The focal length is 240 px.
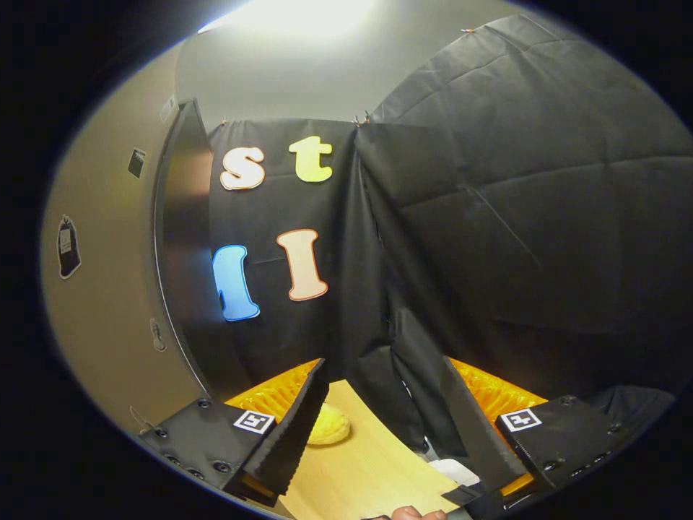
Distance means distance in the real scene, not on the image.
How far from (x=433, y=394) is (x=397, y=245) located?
67.5 cm

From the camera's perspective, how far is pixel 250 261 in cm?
78.1

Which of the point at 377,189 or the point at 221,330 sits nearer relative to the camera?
the point at 221,330

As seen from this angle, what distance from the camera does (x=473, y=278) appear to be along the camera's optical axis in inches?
19.99

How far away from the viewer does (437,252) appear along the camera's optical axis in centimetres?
62.2

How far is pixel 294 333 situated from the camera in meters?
0.832

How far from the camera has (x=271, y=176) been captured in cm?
83.9

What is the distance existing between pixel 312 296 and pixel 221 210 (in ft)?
1.663

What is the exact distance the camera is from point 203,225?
19.01 inches

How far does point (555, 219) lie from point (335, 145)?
3.222 ft

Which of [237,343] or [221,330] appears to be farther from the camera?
[237,343]

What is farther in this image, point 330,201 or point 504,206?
point 330,201

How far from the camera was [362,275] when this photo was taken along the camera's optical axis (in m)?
0.940

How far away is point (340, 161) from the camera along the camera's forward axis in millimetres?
989

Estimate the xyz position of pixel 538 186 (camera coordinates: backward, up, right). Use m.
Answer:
(-0.305, 0.166, 0.357)

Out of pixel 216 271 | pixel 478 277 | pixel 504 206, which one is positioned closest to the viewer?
pixel 504 206

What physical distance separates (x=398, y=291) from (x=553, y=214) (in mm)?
658

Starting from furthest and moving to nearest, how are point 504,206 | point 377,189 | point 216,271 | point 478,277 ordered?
point 377,189
point 216,271
point 478,277
point 504,206

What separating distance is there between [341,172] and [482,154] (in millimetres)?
687

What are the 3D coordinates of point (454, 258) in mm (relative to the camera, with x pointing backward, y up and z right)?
(-563, 7, 284)

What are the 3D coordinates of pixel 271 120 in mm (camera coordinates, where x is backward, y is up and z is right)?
(-837, 710, -372)

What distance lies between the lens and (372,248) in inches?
36.72

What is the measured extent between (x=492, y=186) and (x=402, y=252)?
434 mm
